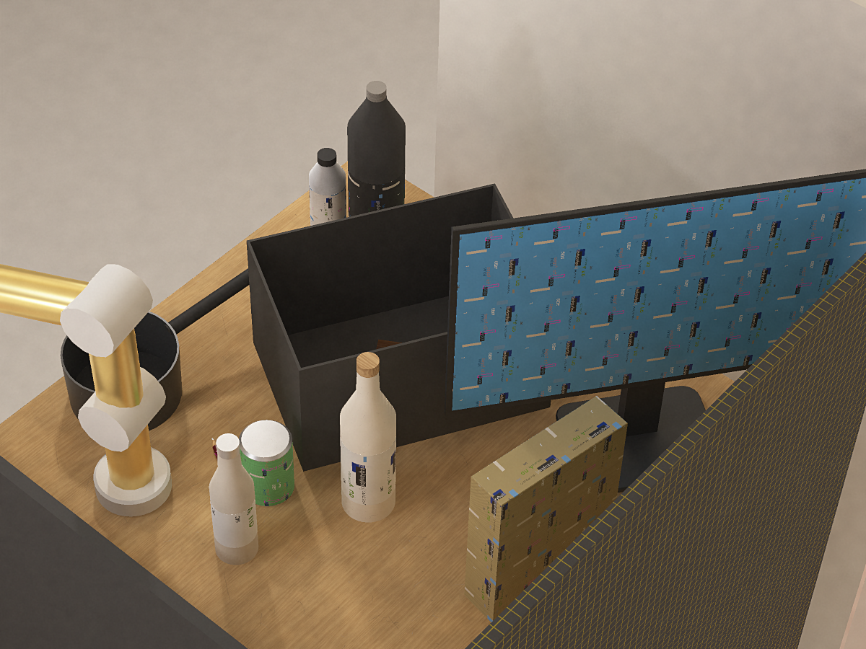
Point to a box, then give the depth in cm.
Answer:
(540, 502), 257.5 cm

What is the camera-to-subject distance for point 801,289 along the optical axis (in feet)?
8.983

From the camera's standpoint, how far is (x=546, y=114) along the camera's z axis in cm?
328.4

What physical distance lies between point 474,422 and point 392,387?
177 mm

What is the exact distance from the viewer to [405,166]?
14.933 feet

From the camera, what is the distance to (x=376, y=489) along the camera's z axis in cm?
276.0

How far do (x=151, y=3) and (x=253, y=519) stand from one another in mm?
2489

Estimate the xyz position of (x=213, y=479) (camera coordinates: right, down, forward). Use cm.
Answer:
(-29.1, 20.6, 266.1)

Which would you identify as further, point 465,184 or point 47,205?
point 47,205

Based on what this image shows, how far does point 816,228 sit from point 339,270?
0.725 meters

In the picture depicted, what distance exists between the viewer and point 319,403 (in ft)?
9.099

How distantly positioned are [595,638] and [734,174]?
0.931 metres

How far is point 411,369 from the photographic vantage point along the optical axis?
2789 millimetres

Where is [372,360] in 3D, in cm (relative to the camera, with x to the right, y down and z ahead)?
(-7.9, 4.7, 261.7)

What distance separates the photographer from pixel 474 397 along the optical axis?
275.7cm

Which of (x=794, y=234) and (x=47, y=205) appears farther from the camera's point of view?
(x=47, y=205)

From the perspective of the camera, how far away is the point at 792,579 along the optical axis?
3.037 meters

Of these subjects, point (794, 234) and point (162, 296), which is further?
point (162, 296)
